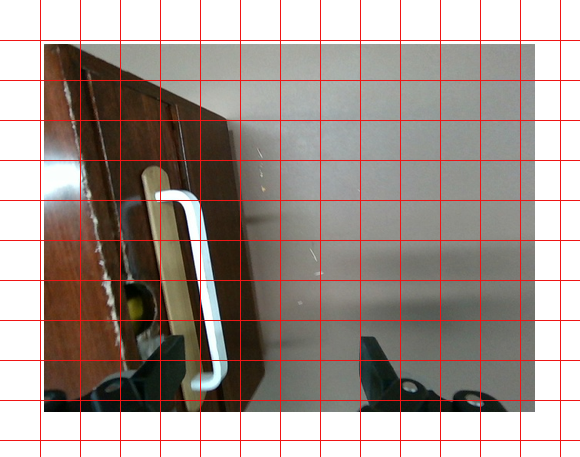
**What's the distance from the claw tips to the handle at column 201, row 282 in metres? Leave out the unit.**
0.090

